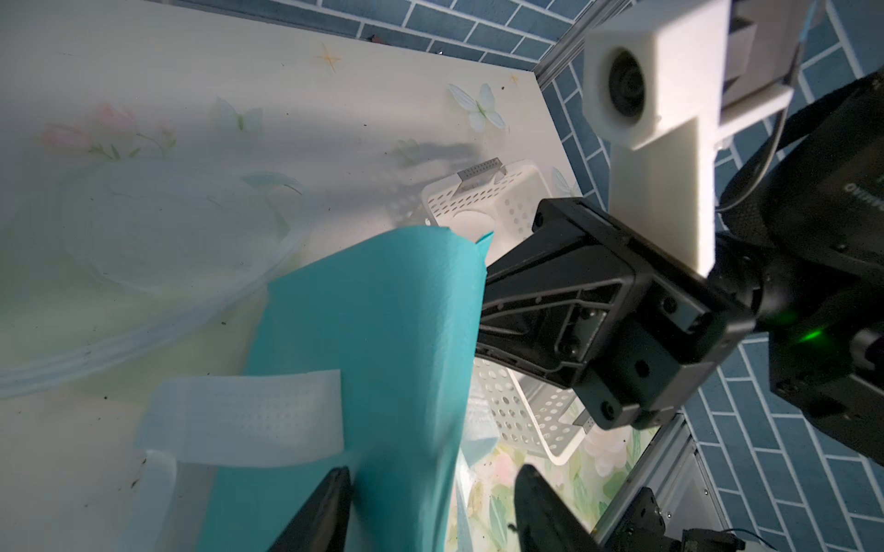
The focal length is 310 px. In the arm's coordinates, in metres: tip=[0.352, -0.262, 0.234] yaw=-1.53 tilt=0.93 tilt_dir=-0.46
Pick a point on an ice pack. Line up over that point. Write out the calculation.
Ice pack: pixel (162, 239)
Going straight down, the gripper lands at: (432, 470)
Offset right in the image ≈ -0.122 m
Offset up in the image ≈ 0.140 m
Image right, in the arm's axes = (cos(yaw), sin(yaw)) = (cos(-1.53), sin(-1.53)) = (0.041, -0.999)
Image up, in the arm's axes = (-sin(yaw), cos(yaw)) = (0.999, 0.041)
Move = offset right × image right + offset up × image up = -0.122 × (0.041, -0.999) + 0.140 × (0.999, 0.041) = (0.135, 0.128) m
Target = tip + move = (0.352, -0.262) + (0.135, 0.128) = (0.487, -0.134) m
Distance to move = √(0.135² + 0.128²) = 0.186 m
Lined up before the move (within 0.02 m)? 0.186 ≥ 0.02, so no
